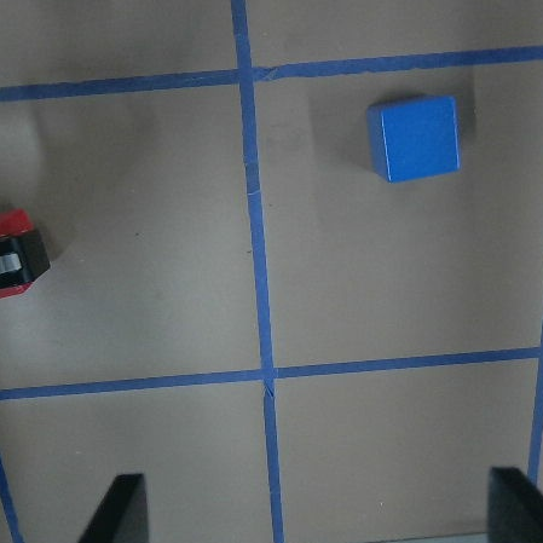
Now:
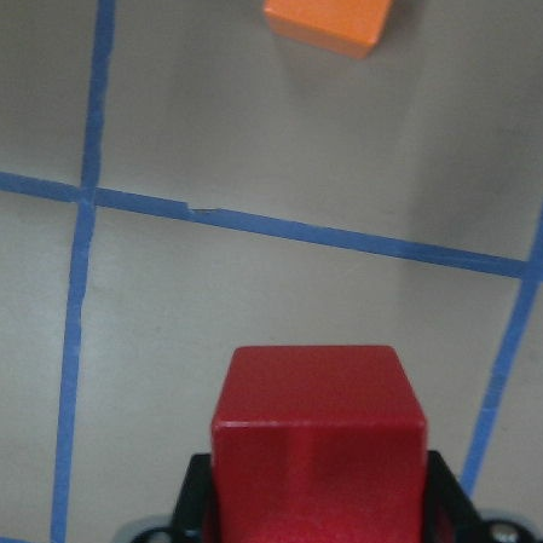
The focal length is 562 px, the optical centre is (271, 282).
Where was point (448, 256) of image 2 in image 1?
[179, 80]
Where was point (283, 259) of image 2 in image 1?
[61, 115]
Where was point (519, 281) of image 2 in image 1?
[238, 85]
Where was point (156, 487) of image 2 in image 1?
[33, 322]
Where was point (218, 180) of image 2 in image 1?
out of view
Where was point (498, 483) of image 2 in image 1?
[281, 249]
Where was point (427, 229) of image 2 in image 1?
[157, 62]
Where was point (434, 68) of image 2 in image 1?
out of view
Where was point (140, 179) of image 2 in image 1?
out of view
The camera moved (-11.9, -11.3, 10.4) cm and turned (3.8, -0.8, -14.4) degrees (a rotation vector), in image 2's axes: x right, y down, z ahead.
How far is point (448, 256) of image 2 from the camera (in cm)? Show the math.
Same point in image 1: (179, 80)
Lens distortion: small
Corrected for the turn = (179, 80) rotated by (-3.8, 0.8, 14.4) degrees = (236, 106)
Parallax in x = 236 − 448 = -212 px
Pixels from centre = 236 − 271 = -35 px
Depth = (focal length × move right − pixels from centre × move ahead) ÷ parallax = (562 × (-11.9) − (-35) × 10.4) ÷ (-212) = (-6687.8 − (-364)) ÷ (-212) = -6323.8 ÷ (-212) = 29.8 cm
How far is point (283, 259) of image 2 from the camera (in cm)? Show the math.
Same point in image 1: (61, 115)
Lens distortion: small
Corrected for the turn = (61, 115) rotated by (-3.8, 0.8, 14.4) degrees = (116, 111)
Parallax in x = 116 − 283 = -167 px
Pixels from centre = 116 − 271 = -155 px
Depth = (focal length × move right − pixels from centre × move ahead) ÷ parallax = (562 × (-11.9) − (-155) × 10.4) ÷ (-167) = (-6687.8 − (-1612)) ÷ (-167) = -5075.8 ÷ (-167) = 30.4 cm
